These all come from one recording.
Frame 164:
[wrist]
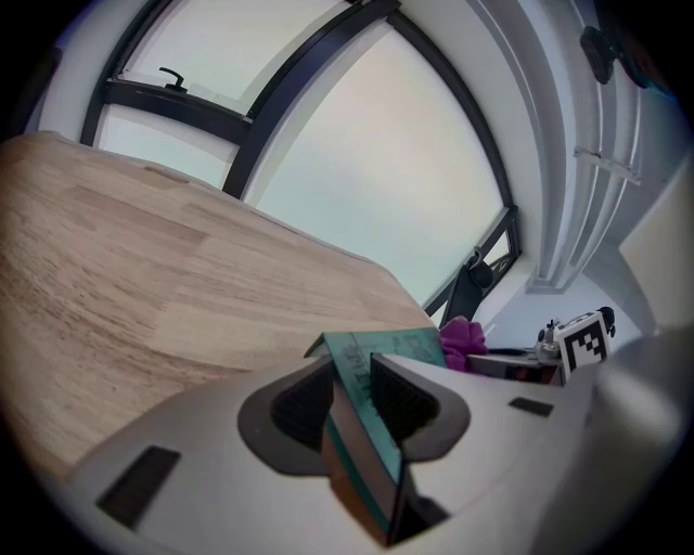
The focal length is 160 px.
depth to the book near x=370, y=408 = 103 millimetres.
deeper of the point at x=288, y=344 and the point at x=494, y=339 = The point at x=494, y=339.
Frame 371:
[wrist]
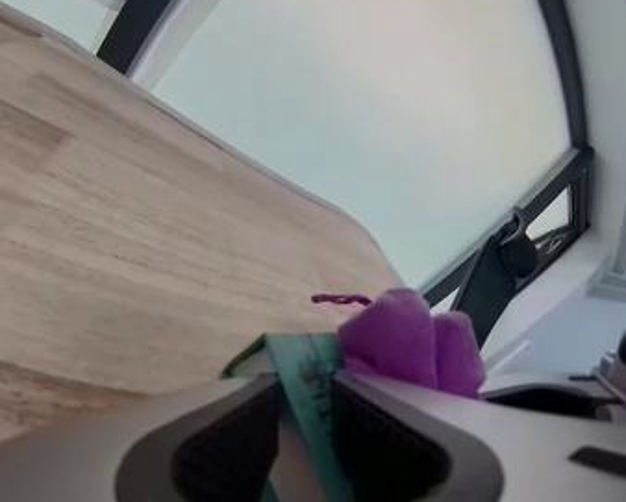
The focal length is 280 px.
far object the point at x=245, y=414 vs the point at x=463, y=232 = The point at x=463, y=232.
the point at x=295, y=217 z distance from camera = 346 millimetres.
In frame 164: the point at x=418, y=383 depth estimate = 67 millimetres.
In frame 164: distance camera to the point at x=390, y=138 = 605 millimetres.
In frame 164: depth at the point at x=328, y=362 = 100 millimetres.
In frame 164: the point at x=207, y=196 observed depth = 234 millimetres.
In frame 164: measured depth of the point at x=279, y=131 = 486 millimetres.
